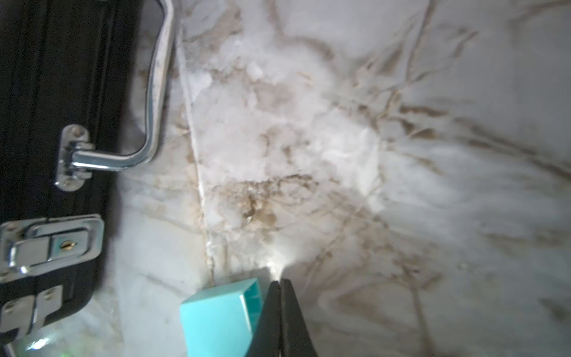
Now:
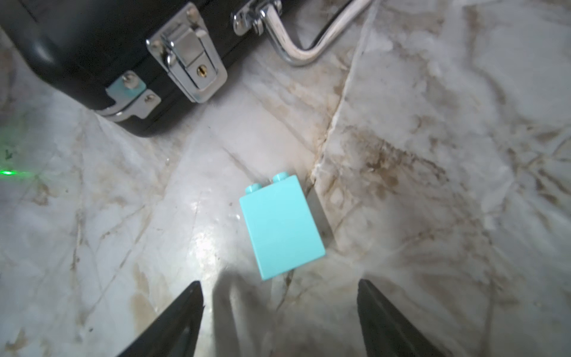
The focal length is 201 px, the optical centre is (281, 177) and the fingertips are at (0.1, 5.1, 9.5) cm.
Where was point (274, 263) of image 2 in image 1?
out of view
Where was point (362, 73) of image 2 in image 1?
[200, 126]
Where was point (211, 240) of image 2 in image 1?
out of view
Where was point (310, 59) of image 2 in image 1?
[151, 150]
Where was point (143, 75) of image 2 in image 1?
[22, 293]
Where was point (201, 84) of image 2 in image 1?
[79, 251]
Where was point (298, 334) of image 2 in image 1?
out of view
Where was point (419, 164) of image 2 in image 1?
[286, 184]
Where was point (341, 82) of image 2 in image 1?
[189, 147]
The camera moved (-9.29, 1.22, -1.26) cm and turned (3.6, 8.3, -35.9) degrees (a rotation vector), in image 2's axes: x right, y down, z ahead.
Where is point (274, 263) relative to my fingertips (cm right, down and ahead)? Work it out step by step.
Match in image 1: out of view, so can't triangulate
Depth ≈ 9.4 cm
Right of the camera ≈ -0.3 cm
Down from the camera ≈ 3.8 cm
From the fingertips = (right, down, depth) - fingertips = (-0.3, 3.8, 9.4) - (0.1, 5.1, 9.5) = (-0.4, -1.3, -0.1) cm
Between the fingers? maybe
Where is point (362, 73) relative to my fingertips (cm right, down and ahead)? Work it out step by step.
Match in image 1: (200, 126)
Lens distortion: small
Corrected for the turn = (200, 126) rotated by (-3.6, -8.3, 35.9) degrees = (213, 88)
Parallax in x = 213 - 362 = -149 px
Pixels from centre = 213 - 281 = -68 px
Depth = (focal length * move right - pixels from centre * move ahead) / parallax = (201 * (-9.29) - (-68) * (-1.26)) / (-149) = (-1867.29 - 85.68) / (-149) = -1952.97 / (-149) = 13.1 cm
Right of the camera ≈ 5.4 cm
Down from the camera ≈ -6.4 cm
From the fingertips = (right, down, depth) - fingertips = (5.4, -6.4, 13.1) - (0.1, 5.1, 9.5) = (5.3, -11.5, 3.6) cm
Between the fingers? no
